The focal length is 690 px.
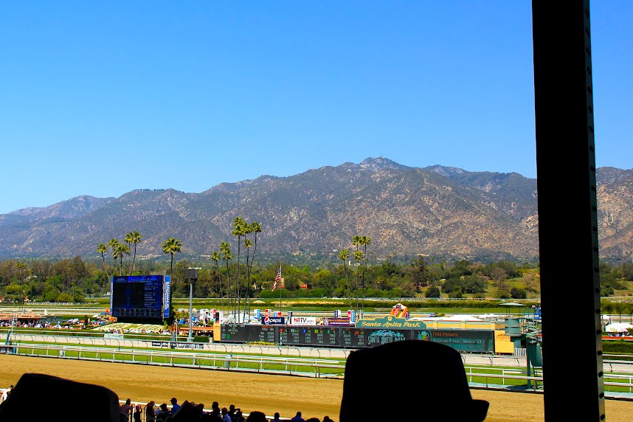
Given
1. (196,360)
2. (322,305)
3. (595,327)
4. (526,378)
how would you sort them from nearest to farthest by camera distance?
(595,327)
(526,378)
(196,360)
(322,305)

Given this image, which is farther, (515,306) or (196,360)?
(515,306)

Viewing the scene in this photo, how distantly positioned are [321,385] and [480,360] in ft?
25.6

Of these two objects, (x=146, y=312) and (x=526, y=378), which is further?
(x=146, y=312)

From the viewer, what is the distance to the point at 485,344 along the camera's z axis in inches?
1124

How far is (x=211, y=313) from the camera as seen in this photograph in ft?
190

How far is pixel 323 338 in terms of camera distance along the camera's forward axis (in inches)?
1259

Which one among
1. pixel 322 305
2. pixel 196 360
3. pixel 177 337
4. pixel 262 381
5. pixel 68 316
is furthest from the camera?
pixel 322 305

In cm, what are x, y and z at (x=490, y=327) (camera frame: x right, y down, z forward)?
(850, 573, 3394)

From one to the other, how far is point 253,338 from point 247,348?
2.08 m

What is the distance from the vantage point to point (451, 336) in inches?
1136

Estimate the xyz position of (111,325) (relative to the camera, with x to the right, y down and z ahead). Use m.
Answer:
(-13.64, 7.65, 46.13)

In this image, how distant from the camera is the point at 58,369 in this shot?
25714 mm

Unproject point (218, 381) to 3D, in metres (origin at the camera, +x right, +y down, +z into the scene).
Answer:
(-3.27, 5.65, 23.01)

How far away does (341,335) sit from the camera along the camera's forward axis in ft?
104

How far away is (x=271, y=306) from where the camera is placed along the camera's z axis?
259ft

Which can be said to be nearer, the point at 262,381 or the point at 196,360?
the point at 262,381

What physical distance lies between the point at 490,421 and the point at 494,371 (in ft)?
28.1

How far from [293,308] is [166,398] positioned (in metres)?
54.4

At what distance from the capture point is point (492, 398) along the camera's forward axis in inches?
749

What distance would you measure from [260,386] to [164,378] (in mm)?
3872

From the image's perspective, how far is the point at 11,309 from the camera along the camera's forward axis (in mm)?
76468

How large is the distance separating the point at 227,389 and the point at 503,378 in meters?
8.50
